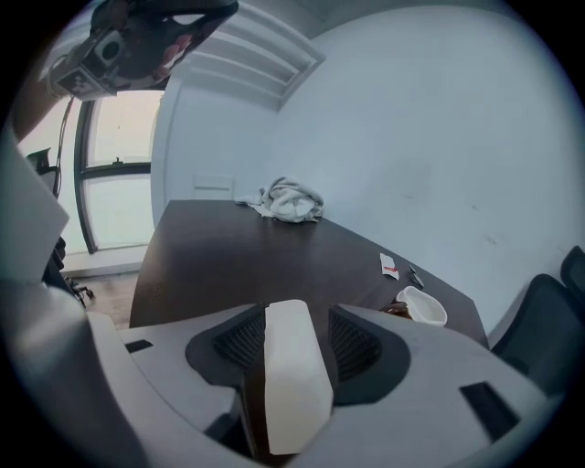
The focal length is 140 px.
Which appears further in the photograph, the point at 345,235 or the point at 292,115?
the point at 292,115

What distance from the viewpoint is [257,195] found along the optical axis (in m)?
0.813

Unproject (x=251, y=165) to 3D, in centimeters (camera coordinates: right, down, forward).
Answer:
(-46.9, -77.1, 138.8)

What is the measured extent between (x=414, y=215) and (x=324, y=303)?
1.953 feet

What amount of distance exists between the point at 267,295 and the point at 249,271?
7.6 cm

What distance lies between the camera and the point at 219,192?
1.285 m

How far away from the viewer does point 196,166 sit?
105.8cm

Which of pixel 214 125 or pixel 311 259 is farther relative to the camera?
pixel 214 125

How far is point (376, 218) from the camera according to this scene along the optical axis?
656 millimetres

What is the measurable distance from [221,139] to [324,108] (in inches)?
38.56

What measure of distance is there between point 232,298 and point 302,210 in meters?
0.483

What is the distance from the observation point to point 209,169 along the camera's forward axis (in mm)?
1141

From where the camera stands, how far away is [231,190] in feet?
4.446

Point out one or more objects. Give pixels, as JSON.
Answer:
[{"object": "block", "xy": [292, 366]}]

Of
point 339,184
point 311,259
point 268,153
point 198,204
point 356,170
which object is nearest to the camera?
point 311,259

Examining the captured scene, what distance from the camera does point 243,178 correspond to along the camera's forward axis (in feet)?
4.552

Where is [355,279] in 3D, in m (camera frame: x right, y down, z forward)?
(0.158, 0.113, 0.338)

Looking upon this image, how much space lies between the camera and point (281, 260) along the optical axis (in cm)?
35.0
